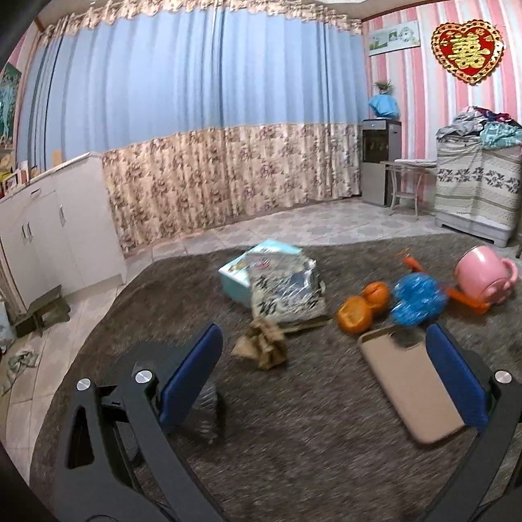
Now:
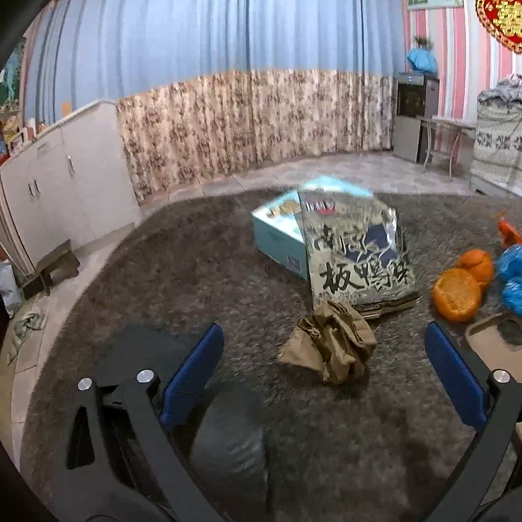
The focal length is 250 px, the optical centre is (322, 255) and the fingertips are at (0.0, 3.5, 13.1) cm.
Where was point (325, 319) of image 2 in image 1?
[257, 329]
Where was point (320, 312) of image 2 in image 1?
[252, 325]
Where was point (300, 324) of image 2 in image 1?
[246, 333]
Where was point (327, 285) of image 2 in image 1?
[261, 311]
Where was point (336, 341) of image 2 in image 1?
[263, 341]
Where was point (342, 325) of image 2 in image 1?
[264, 330]
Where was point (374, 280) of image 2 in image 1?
[293, 308]
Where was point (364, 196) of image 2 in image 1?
[292, 253]
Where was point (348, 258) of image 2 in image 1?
[277, 295]
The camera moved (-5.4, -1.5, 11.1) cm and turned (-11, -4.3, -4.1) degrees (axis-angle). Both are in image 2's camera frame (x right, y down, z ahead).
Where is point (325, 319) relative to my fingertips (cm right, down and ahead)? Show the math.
Match in image 1: (257, 329)
Lens distortion: too large to triangulate
Depth ≈ 14.4 cm
Right of the camera = (x − centre x) × depth / focal length = (325 − 322) × 14.4 / 250 = 0.2 cm
Down from the camera = (y − centre y) × depth / focal length = (319 − 255) × 14.4 / 250 = 3.7 cm
From the fingertips = (right, down, depth) − fingertips = (0.2, 3.7, 14.4) − (0.0, 3.5, 13.1) = (0.2, 0.2, 1.3) cm
Between the fingers? maybe
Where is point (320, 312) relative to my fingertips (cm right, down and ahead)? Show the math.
Match in image 1: (252, 325)
Lens distortion: too large to triangulate
Depth ≈ 14.5 cm
Right of the camera = (x − centre x) × depth / focal length = (320 − 322) × 14.5 / 250 = -0.1 cm
Down from the camera = (y − centre y) × depth / focal length = (312 − 255) × 14.5 / 250 = 3.3 cm
From the fingertips = (right, down, depth) − fingertips = (-0.1, 3.3, 14.5) − (0.0, 3.5, 13.1) = (-0.1, -0.2, 1.4) cm
Between the fingers? maybe
